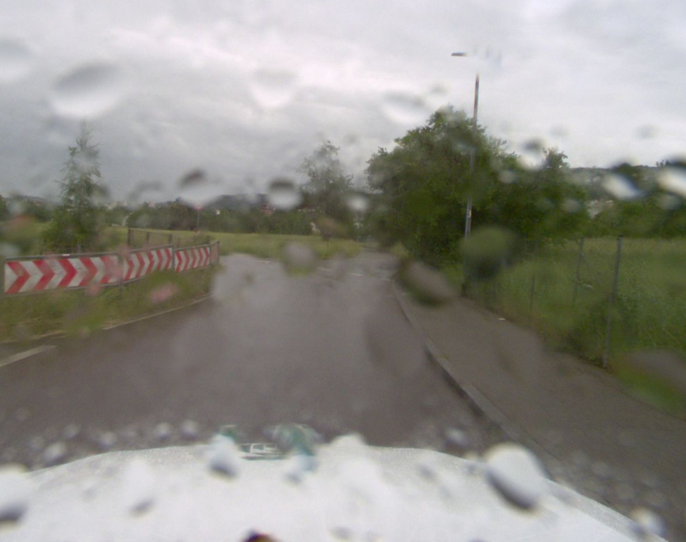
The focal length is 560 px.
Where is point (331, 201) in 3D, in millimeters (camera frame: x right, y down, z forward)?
(-1390, -6756, 53988)

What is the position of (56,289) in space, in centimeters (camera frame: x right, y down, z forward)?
(-501, 33, 915)

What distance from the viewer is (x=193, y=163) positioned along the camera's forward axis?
3338 centimetres

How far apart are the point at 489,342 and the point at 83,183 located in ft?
61.9

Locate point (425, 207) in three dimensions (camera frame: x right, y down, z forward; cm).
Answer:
(288, -236, 2121)

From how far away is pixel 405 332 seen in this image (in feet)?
30.7

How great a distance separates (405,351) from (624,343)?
2.52m

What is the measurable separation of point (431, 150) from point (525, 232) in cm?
441

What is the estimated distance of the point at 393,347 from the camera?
815 cm

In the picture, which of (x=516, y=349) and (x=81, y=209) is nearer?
(x=516, y=349)

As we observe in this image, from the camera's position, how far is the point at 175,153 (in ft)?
108

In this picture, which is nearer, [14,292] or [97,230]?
[14,292]

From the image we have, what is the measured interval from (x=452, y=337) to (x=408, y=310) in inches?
121

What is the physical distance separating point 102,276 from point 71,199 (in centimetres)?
1327

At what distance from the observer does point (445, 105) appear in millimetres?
21145

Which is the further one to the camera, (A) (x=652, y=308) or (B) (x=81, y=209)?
(B) (x=81, y=209)

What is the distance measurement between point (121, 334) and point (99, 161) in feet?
52.7

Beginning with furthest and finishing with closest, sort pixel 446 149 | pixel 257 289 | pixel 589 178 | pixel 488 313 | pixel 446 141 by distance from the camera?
pixel 446 149 > pixel 446 141 > pixel 589 178 > pixel 257 289 > pixel 488 313

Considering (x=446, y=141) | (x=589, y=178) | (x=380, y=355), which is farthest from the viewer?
(x=446, y=141)

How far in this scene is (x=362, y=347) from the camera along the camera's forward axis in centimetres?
803

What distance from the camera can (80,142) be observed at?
21372mm

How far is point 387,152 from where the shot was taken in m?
25.6

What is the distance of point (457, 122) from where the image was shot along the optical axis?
2064cm
